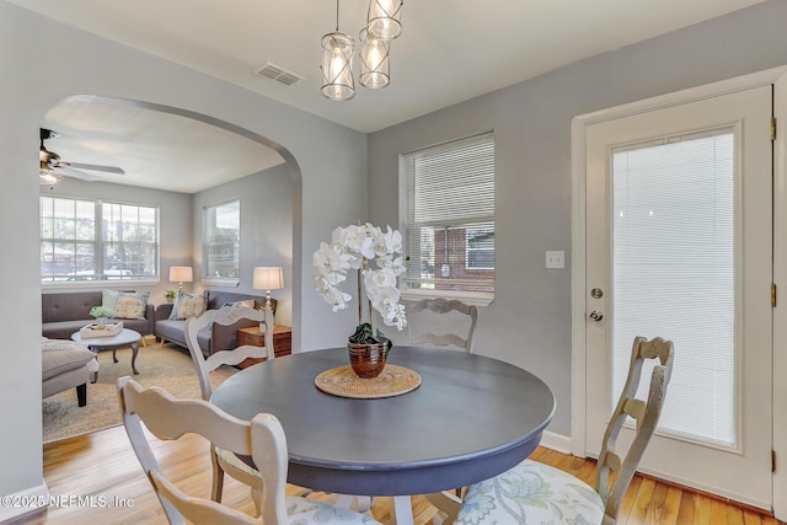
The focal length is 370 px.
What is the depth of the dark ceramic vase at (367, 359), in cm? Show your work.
Endpoints: (347, 345), (392, 345)
Physical span ~ 15.2 cm
Apparent span = 392 - 347 = 45 px
Depth = focal length * physical span / apparent span = 370 * 15.2 / 45 = 125.0 cm
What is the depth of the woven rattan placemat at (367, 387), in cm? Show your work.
Endpoints: (314, 383), (421, 380)
Physical span ~ 36.6 cm
Apparent span = sqrt((421 - 314)**2 + (383 - 380)**2) = 107 px
Depth = focal length * physical span / apparent span = 370 * 36.6 / 107 = 126.6 cm
